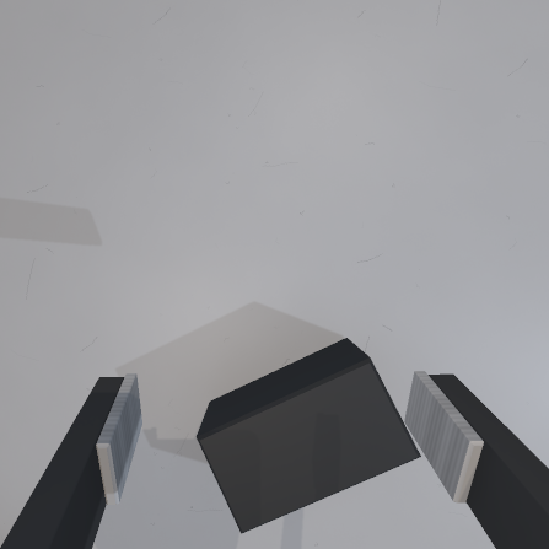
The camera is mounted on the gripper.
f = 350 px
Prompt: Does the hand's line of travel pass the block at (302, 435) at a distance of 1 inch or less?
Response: no

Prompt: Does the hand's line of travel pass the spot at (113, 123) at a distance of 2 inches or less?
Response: no

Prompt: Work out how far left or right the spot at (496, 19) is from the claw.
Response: 4.8 inches right

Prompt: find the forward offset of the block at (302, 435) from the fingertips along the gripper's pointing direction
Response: 1.6 inches

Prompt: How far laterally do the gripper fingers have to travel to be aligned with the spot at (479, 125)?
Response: 4.5 inches right

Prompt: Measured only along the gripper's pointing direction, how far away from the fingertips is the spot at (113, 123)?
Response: 5.5 inches

